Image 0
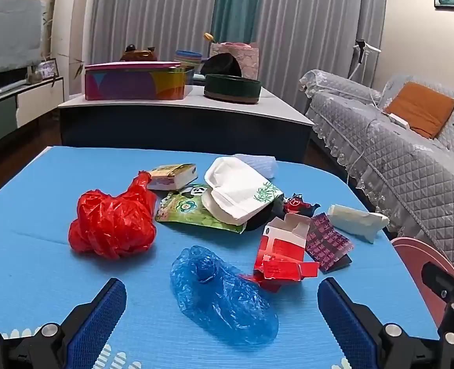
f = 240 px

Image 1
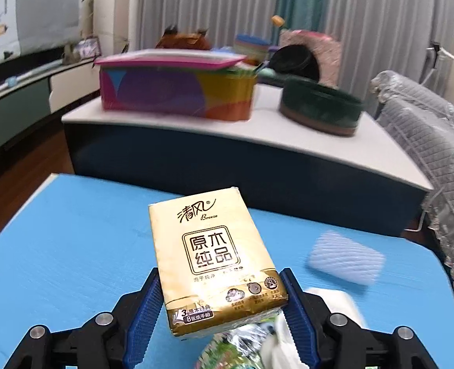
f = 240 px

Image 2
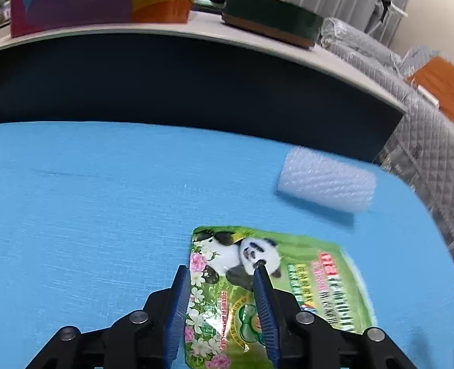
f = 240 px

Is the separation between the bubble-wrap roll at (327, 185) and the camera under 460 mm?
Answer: yes
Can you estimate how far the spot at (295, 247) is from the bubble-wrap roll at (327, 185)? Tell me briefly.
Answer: Best guess: 69 mm.
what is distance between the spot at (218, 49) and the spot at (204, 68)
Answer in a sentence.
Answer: I get 24 mm.
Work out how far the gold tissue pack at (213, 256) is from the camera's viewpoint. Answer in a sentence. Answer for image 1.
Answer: It's 105 mm away.
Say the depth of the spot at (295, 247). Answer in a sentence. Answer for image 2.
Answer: I'd estimate 150 mm.
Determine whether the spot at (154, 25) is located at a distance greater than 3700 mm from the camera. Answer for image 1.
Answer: no
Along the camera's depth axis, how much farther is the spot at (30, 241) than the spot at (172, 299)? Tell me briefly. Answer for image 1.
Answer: Estimated 143 mm.
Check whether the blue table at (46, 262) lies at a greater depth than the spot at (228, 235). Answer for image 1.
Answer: yes
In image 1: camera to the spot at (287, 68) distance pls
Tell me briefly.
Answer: Roughly 612 mm.
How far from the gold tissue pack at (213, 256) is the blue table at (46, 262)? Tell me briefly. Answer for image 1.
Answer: Around 241 mm.
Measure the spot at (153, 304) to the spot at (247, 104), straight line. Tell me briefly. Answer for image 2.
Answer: Around 211 mm.
